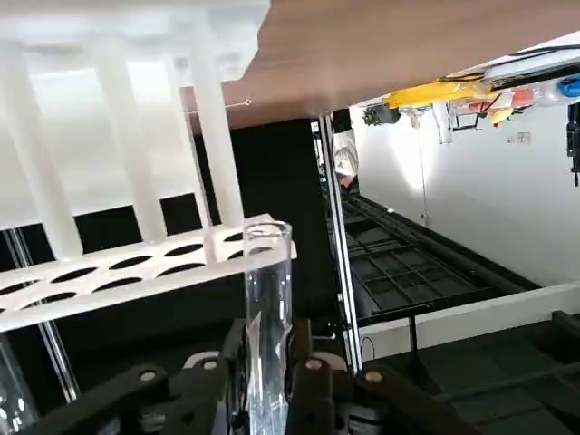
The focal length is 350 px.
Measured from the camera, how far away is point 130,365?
1.40 m

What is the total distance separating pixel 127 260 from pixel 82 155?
6.6 cm

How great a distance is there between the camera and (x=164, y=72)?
0.466 feet

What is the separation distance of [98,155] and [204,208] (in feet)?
0.16

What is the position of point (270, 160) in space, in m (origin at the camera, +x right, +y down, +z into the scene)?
(-0.078, -0.227, 1.299)

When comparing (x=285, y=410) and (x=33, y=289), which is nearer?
(x=285, y=410)

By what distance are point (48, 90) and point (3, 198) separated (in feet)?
0.17

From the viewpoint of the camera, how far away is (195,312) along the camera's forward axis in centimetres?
139.6

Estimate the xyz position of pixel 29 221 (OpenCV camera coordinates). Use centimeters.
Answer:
(-11.4, 0.0, 15.1)

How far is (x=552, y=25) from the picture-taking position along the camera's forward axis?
25.3 centimetres

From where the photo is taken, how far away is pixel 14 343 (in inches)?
50.28

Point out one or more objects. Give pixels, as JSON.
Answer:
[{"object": "clear glass test tube", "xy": [266, 290]}]

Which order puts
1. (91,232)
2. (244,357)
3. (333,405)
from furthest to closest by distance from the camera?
(91,232) → (244,357) → (333,405)

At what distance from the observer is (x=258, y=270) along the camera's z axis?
13.4cm

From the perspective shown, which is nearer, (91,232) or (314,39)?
(314,39)

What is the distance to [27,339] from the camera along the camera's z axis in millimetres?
1283

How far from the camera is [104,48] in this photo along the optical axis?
110mm

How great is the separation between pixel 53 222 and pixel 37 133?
3.0 centimetres
